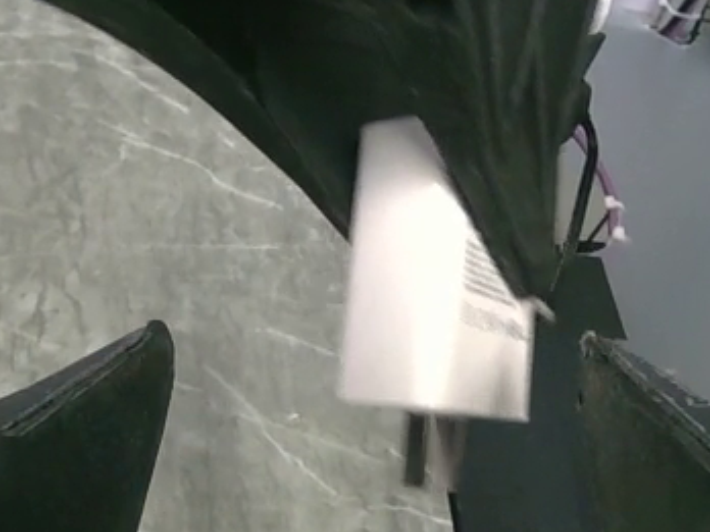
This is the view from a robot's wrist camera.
Question: How far is pixel [478, 64] from where the picture was taken (cm)? Number only.
Answer: 13

Question: pixel [182, 300] or pixel [517, 410] nearer to camera
Answer: pixel [517, 410]

Question: Can you see whether pixel [333, 239] or pixel [321, 178] is farther from the camera?
Answer: pixel [333, 239]

Question: What is the depth value of pixel [62, 147] (cm)? Number only.
Answer: 50

Question: How far does pixel [655, 249] lie from the point of view of this shot (cm)? Number only.
Answer: 53

Question: Distance between pixel [655, 249] and pixel [321, 178] please
Give it in cm. Number only.
Answer: 42

